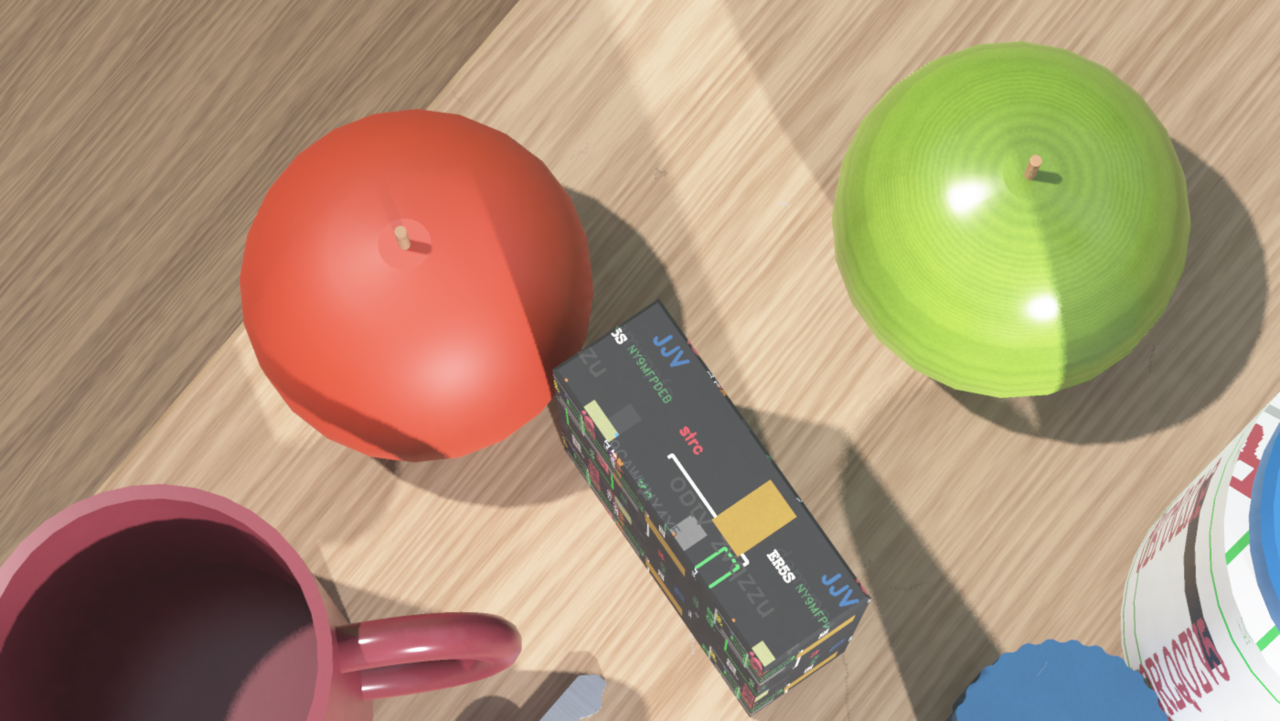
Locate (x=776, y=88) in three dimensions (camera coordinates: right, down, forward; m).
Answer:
(0.033, -0.065, 0.719)

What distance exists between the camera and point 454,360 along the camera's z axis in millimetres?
638

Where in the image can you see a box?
(706, 508)

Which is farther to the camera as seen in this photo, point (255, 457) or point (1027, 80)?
point (255, 457)

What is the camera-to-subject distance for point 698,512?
60.6 centimetres

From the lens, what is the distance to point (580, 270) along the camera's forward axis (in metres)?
0.657

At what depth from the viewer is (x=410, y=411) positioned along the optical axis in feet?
2.110

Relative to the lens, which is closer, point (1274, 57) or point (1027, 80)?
point (1027, 80)

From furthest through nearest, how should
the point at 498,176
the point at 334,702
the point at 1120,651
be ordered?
the point at 1120,651 > the point at 498,176 > the point at 334,702

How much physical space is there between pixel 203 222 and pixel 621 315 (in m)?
0.668

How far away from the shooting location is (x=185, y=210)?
1.346m

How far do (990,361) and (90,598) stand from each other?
206mm

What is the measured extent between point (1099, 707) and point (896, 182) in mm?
123

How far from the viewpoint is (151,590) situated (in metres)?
0.688

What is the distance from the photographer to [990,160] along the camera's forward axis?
2.096 feet

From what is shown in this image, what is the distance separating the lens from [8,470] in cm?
132.0

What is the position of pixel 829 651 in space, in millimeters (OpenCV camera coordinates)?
(42, 64, 660)

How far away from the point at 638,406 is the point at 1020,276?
0.294ft
